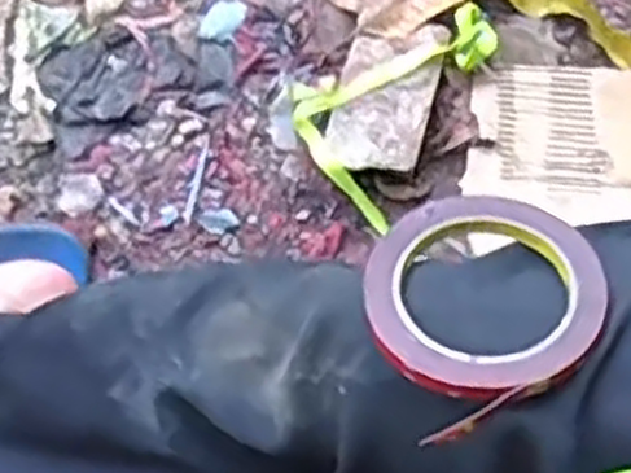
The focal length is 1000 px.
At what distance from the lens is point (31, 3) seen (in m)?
0.833

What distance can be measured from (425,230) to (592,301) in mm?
83

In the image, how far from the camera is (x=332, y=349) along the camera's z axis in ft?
1.565

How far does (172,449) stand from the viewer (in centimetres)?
53.8

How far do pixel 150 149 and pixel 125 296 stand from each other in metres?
0.257

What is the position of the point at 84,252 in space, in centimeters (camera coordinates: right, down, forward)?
(-16.9, 1.2, 77.3)

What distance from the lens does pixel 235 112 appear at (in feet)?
2.615

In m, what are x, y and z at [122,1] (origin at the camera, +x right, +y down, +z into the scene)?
(-0.151, -0.186, 0.825)

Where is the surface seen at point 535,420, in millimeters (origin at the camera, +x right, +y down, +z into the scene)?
(94, 79, 420)

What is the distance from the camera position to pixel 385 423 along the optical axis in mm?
457

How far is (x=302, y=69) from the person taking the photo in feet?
2.618

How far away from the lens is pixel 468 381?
41.0 centimetres

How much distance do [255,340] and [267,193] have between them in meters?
0.289

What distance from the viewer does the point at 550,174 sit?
746 mm

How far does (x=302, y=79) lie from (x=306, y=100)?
0.034 meters

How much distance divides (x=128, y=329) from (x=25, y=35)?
370mm

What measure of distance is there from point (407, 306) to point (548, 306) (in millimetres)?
63

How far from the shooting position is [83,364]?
1.866 ft
